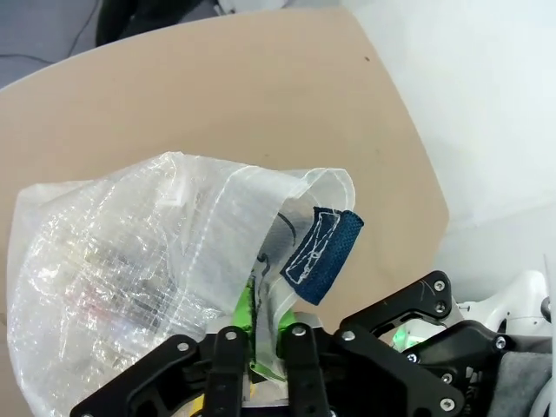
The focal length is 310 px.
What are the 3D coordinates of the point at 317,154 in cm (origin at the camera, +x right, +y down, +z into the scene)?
(4.9, -10.3, 45.4)

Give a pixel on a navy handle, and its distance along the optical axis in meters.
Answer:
[321,255], 0.128 meters

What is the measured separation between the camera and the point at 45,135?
0.748 feet

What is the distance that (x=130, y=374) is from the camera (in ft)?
0.274

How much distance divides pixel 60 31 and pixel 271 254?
4.916 ft

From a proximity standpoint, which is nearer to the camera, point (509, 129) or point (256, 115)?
point (256, 115)

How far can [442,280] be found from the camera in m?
0.127

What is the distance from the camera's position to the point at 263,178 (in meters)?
0.139

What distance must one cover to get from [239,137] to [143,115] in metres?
0.120

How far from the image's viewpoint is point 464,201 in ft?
3.601

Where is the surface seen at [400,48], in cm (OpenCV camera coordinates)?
(42.9, -65.2, 98.4)

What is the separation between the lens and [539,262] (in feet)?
3.155

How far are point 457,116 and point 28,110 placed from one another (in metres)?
1.185

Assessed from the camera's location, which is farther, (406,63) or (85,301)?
(406,63)

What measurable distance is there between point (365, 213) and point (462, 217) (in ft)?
2.802

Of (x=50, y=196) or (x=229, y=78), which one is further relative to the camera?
(x=229, y=78)

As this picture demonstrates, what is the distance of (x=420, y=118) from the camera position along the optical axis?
107.5 cm

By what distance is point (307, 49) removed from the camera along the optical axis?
0.478 metres
